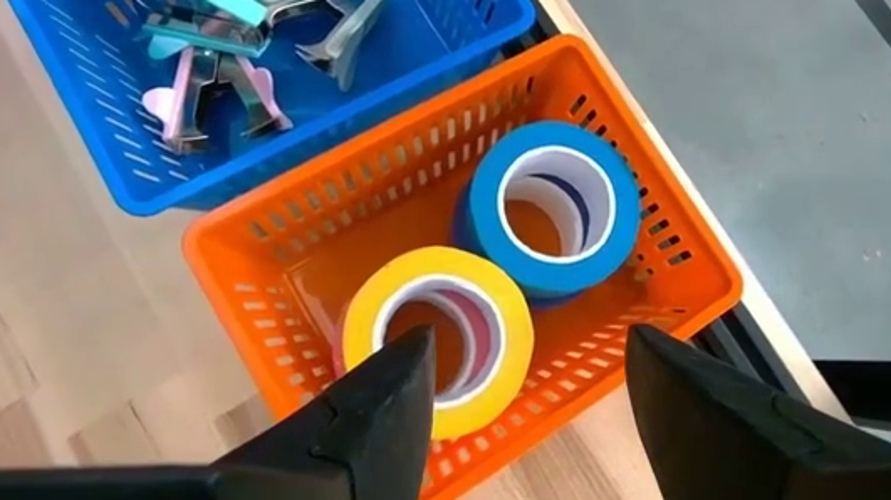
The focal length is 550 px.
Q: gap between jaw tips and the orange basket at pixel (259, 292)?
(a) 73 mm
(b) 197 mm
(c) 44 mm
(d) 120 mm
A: (d) 120 mm
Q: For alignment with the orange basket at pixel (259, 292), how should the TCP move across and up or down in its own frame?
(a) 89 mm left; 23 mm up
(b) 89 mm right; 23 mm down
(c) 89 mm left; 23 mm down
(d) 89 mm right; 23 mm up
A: (c) 89 mm left; 23 mm down
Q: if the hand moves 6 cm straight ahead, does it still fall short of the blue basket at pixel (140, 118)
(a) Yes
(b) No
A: (a) Yes
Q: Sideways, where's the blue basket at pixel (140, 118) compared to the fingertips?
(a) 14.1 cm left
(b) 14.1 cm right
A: (a) 14.1 cm left
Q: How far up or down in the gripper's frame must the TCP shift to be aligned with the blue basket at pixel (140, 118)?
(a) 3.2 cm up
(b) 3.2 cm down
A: (a) 3.2 cm up
